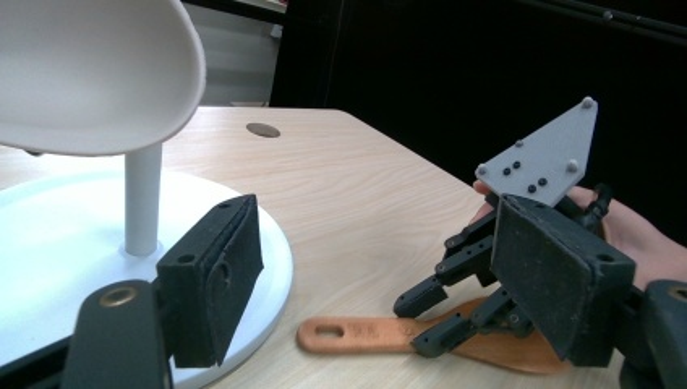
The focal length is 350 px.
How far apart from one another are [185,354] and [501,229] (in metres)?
0.085

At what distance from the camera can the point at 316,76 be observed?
4.705ft

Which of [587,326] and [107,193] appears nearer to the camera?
[587,326]

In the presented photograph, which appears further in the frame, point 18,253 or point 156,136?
point 18,253

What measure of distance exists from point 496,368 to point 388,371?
88 millimetres

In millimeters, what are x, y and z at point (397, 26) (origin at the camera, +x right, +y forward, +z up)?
(205, 1303, 624)

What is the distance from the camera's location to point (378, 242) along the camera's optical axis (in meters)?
0.342

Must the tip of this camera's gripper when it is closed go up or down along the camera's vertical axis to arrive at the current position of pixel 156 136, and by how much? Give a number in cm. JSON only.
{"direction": "up", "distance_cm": 2.4}

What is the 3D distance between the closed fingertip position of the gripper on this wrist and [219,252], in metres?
0.053

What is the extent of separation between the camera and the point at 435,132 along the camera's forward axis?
1.275m

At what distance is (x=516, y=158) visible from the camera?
223 mm

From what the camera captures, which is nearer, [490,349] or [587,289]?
[587,289]

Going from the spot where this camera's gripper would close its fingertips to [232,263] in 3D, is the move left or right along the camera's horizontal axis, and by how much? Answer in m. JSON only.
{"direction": "left", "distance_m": 0.036}

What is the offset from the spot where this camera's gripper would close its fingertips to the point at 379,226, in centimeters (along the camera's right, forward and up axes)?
(2.8, 25.8, -2.7)

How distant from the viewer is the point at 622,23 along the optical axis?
889mm

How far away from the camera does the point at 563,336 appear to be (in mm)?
72

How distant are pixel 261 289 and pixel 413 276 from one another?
14.3 centimetres

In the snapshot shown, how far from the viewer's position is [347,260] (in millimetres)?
305

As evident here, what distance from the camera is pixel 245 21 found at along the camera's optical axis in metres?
1.526

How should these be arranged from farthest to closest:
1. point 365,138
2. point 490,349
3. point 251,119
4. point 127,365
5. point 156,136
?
point 365,138, point 251,119, point 490,349, point 156,136, point 127,365

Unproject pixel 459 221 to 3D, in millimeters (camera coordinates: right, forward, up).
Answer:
(146, 439, -34)

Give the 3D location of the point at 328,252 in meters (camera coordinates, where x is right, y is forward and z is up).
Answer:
(-0.013, 0.308, -0.051)

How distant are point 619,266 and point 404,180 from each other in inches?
17.06

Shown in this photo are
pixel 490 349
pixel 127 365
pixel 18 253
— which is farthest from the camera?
pixel 490 349

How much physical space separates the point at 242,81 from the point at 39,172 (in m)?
1.508

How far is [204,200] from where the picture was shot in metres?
0.299

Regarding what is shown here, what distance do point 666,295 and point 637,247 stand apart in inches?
8.84
